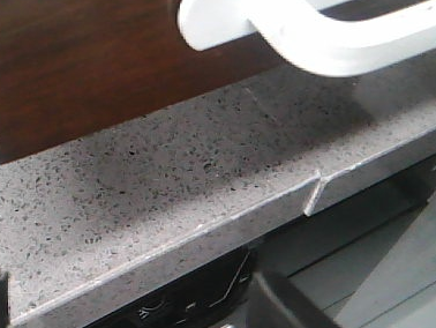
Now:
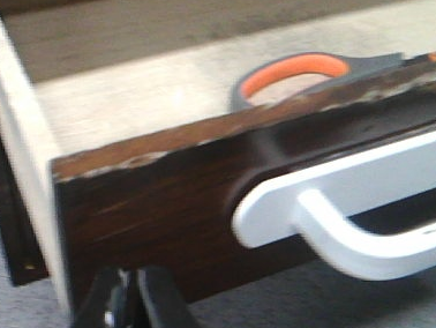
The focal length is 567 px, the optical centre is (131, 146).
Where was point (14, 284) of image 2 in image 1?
out of view
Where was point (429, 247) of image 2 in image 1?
[404, 35]
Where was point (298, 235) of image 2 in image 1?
[256, 33]
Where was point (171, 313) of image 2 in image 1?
on the gripper
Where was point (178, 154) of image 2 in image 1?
out of view
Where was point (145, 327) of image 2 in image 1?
on the gripper
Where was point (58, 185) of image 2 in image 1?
out of view
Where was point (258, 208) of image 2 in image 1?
out of view
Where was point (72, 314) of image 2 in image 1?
out of view
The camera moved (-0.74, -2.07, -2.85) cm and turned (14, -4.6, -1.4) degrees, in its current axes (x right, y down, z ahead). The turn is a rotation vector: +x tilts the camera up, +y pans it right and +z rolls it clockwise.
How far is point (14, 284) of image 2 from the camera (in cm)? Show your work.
Match in image 1: out of view, so can't triangulate
Depth by eye ≈ 34.6 cm
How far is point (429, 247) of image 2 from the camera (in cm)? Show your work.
Match in image 1: (404, 35)
Lens distortion: small
Corrected for the turn = (404, 35) rotated by (-14, 4.6, 1.4) degrees = (458, 181)
Shift in y = 181 - 247 = -66 px
Pixels from centre = 181 - 146 = 35 px
Depth = (focal length * move down - pixels from centre * move ahead) / shift = (567 * (-2.07) - 35 * (-2.85)) / (-66) = (-1173.69 - (-99.75)) / (-66) = -1073.94 / (-66) = 16.3 cm
